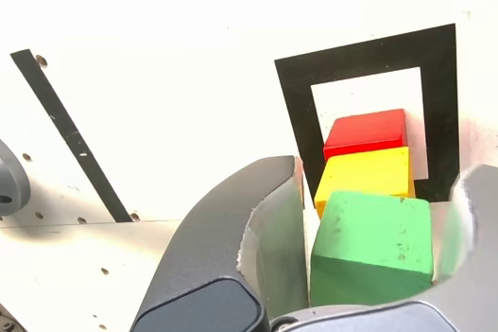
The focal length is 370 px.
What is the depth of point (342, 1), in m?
0.188
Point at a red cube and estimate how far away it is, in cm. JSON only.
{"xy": [373, 131], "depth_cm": 19.3}
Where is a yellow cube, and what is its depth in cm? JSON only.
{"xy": [382, 172], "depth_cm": 16.4}
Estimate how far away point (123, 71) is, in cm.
24.3
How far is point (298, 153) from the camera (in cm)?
24.5
